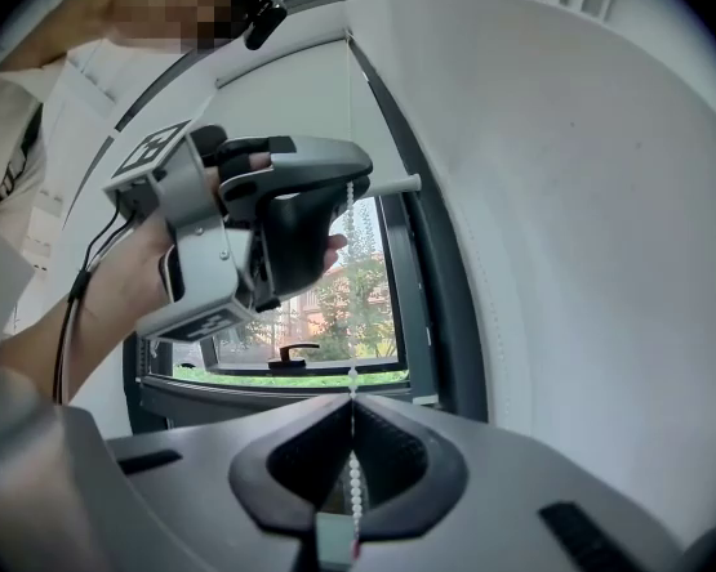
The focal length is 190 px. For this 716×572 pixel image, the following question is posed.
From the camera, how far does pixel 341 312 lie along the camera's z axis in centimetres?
49.9

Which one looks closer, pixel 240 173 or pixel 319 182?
pixel 240 173

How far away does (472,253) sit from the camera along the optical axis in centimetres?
19.5

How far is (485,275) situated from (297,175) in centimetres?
18.5

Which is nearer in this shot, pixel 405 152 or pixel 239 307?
pixel 239 307

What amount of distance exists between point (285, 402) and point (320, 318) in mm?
279

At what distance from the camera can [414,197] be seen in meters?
0.267

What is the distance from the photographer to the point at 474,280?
199 millimetres

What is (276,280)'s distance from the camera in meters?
0.137

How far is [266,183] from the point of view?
10.9 centimetres

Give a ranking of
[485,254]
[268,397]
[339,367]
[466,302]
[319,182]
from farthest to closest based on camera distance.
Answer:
[339,367], [268,397], [466,302], [485,254], [319,182]

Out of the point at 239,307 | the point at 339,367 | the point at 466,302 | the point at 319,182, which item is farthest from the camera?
the point at 339,367

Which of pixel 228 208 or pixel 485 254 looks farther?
pixel 485 254

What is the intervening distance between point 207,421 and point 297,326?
316 mm

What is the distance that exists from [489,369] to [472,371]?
0.018 meters

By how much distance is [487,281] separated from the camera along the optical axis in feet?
0.568

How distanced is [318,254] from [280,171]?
0.062 metres

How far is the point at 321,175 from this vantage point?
4.78 inches

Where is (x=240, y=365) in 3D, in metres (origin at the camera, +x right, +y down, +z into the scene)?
(-0.382, 0.254, 0.545)

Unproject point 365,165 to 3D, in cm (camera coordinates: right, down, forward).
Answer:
(0.6, -9.0, 13.3)

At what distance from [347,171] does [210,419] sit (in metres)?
0.441

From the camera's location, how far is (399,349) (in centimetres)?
44.9

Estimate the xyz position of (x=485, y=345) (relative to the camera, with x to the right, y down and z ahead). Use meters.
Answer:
(0.136, 0.062, 0.180)
